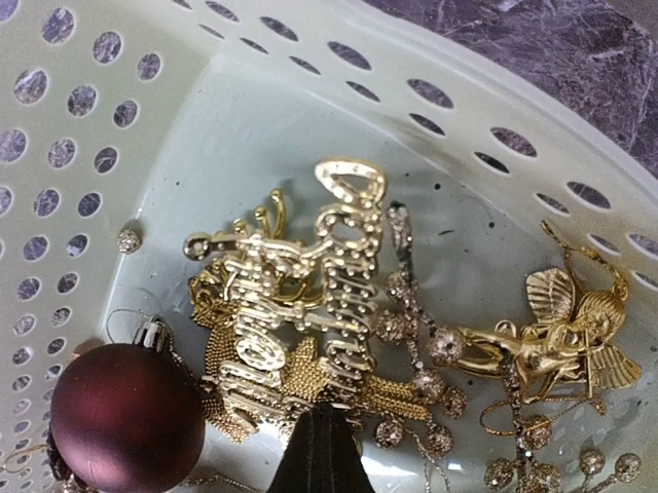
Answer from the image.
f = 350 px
Does a leftward nudge carry the gold angel at (568, 348) away from the centre or toward the centre of the image?
(1) away from the centre
(2) toward the centre
Answer: 2
After turning the printed photo 180 degrees, which side of the maroon bauble at (126, 421) is the gold angel at (568, 348) on, left or right?
(1) left
(2) right
Answer: 1
One statement says the maroon bauble at (126, 421) is right of the image centre; another says it is left. Which should be accepted, the second or the first?
(1) the second
(2) the first
Answer: 1
